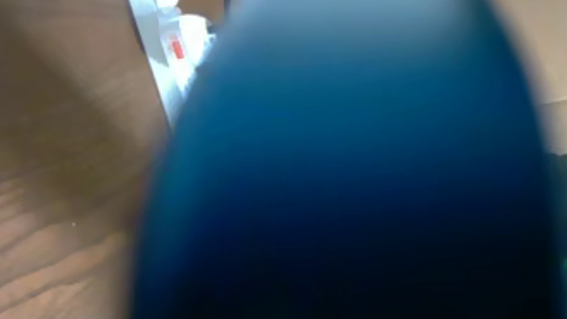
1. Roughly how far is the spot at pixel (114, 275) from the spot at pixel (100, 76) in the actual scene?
16.5 centimeters
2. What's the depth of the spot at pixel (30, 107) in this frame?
40.5 centimeters
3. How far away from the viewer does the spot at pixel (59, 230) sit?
40.8 centimeters
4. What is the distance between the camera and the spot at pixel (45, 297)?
38.4 centimeters
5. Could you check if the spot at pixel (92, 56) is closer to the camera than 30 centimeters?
no
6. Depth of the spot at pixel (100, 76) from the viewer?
49.4 centimeters
